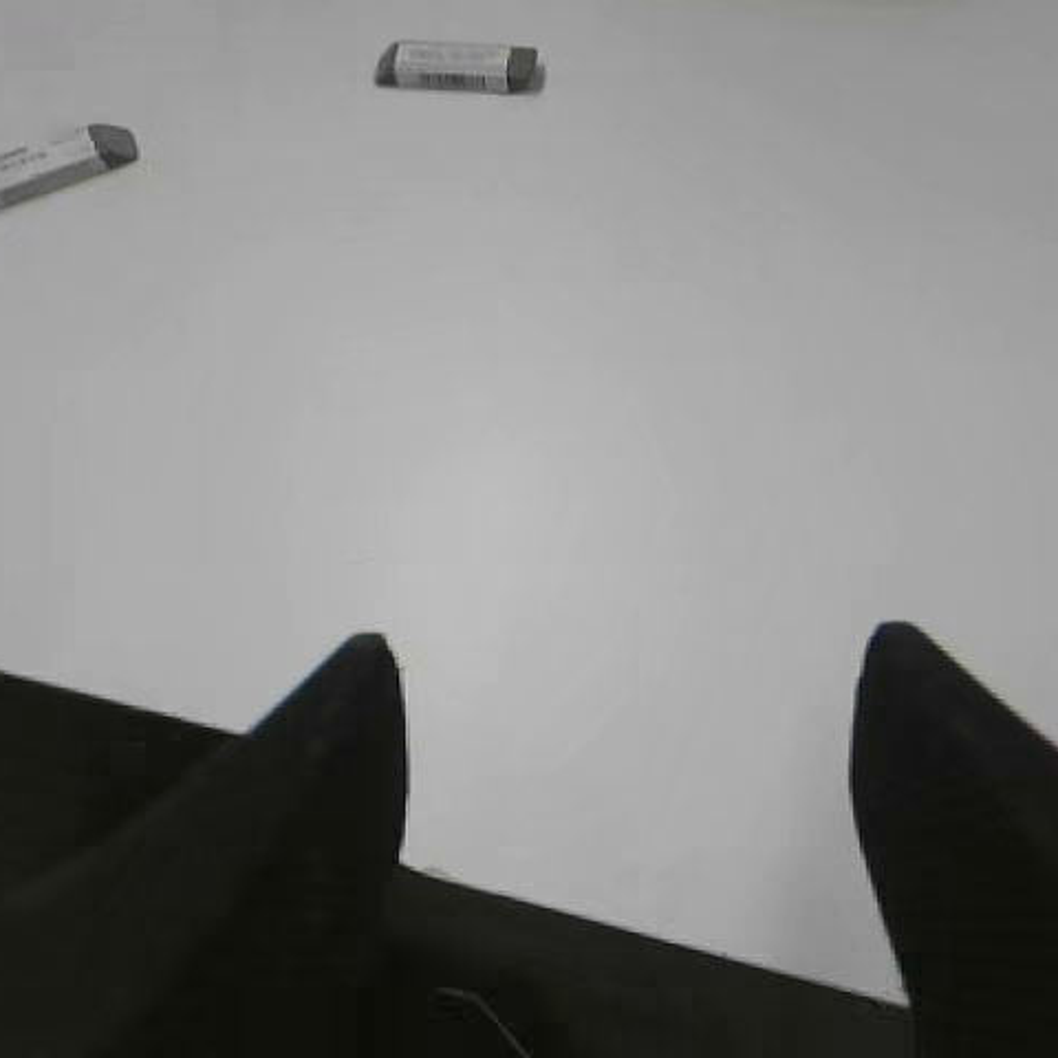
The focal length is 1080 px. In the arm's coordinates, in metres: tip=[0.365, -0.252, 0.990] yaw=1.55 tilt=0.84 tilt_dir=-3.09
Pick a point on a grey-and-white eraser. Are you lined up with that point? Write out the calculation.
Grey-and-white eraser: pixel (411, 65)
Spot straight below the gripper: (683, 863)
Offset right in the picture ≈ -0.094 m
Offset up in the picture ≈ 0.292 m
Picture right, in the arm's axes = (cos(yaw), sin(yaw)) = (cos(1.55), sin(1.55)) = (0.021, 1.000)
Picture up, in the arm's axes = (-sin(yaw), cos(yaw)) = (-1.000, 0.021)
Move = offset right × picture right + offset up × picture up = -0.094 × (0.021, 1.000) + 0.292 × (-1.000, 0.021) = (-0.294, -0.088) m
Target = tip + move = (0.365, -0.252) + (-0.294, -0.088) = (0.071, -0.340) m
Length of the move = √((-0.294)² + (-0.088)²) = 0.307 m
Lined up (within 0.02 m)? 0.307 ≥ 0.02, so no
